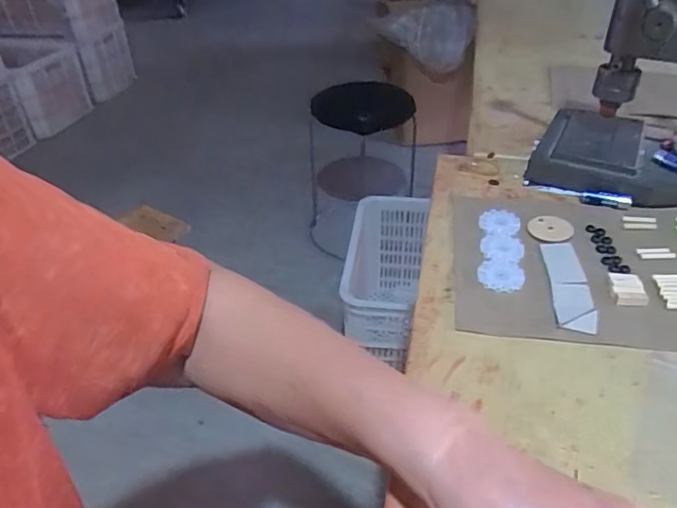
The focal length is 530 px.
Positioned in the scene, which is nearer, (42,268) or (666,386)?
(42,268)

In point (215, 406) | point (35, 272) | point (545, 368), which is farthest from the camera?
point (215, 406)

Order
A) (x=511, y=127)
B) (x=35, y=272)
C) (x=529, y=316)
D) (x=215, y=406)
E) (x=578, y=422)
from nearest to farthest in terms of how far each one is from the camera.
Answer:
1. (x=35, y=272)
2. (x=578, y=422)
3. (x=529, y=316)
4. (x=511, y=127)
5. (x=215, y=406)

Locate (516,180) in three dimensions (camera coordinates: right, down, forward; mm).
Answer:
(203, -83, 599)

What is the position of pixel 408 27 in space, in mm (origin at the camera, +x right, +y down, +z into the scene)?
(254, -819, 1925)

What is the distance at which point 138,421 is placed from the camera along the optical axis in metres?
1.206

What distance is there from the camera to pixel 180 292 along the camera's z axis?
0.336m

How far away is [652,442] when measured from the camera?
331 mm

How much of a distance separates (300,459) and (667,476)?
933mm

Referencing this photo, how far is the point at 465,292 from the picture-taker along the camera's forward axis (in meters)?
0.447

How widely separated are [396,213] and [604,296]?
3.253 ft

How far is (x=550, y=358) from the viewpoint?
38.9 cm

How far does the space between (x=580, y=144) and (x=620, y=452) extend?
1.271ft

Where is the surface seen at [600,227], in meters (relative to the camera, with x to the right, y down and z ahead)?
(0.258, -0.027, 0.515)

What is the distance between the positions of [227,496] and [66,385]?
2.967ft

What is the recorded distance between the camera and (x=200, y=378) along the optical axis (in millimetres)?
357

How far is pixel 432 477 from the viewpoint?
238 millimetres

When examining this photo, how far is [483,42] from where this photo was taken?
1007 millimetres

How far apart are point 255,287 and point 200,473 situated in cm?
91.6

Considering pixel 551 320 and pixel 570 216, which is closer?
pixel 551 320

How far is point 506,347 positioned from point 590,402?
6.8cm

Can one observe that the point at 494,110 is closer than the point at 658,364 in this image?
No

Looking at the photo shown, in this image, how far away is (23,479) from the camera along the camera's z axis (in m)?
0.246
